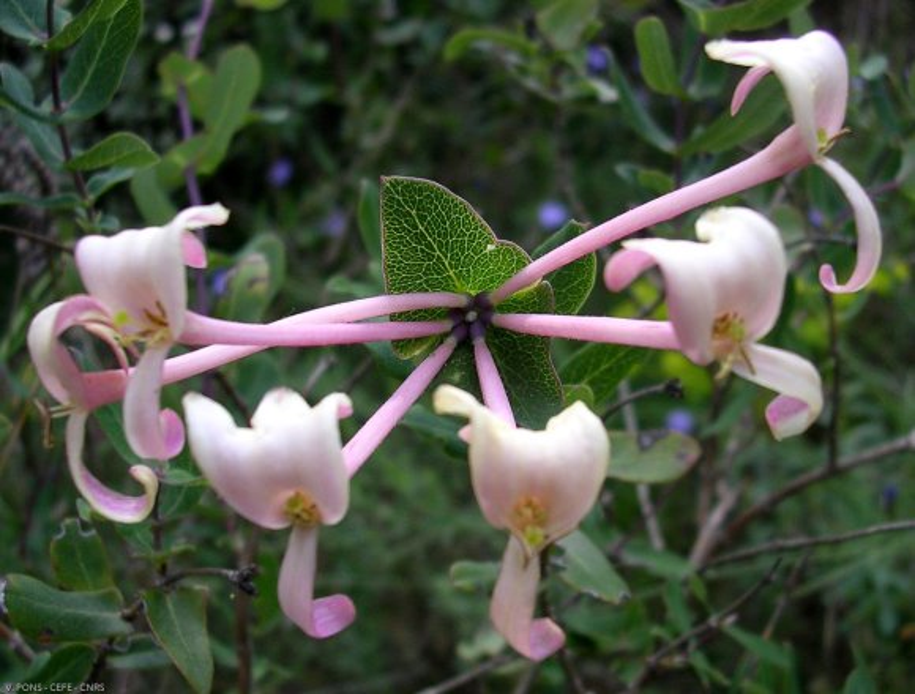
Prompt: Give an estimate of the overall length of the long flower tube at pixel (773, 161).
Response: 37 millimetres

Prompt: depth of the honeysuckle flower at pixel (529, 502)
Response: 126 millimetres

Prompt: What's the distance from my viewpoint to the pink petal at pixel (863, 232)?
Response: 143 millimetres

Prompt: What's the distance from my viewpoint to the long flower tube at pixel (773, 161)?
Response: 145 millimetres

